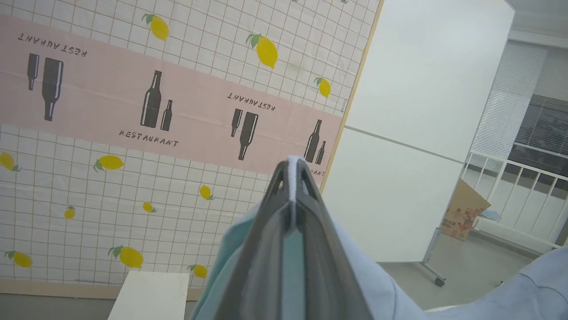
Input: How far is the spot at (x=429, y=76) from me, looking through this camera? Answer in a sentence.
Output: Looking through the camera, the spot at (x=429, y=76) is about 119.0 centimetres away.
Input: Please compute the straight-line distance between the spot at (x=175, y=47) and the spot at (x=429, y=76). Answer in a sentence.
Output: Measured in 3D, the distance from the spot at (x=175, y=47) to the spot at (x=429, y=76) is 125.3 centimetres.
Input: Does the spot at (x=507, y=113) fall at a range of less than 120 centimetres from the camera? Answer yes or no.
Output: no
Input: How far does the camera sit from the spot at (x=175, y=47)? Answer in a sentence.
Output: The spot at (x=175, y=47) is at a depth of 63.1 centimetres.
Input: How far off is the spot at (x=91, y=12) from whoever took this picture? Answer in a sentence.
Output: Looking through the camera, the spot at (x=91, y=12) is about 55.0 centimetres away.
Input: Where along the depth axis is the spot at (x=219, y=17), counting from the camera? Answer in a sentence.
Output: Looking through the camera, the spot at (x=219, y=17) is about 64.7 centimetres away.
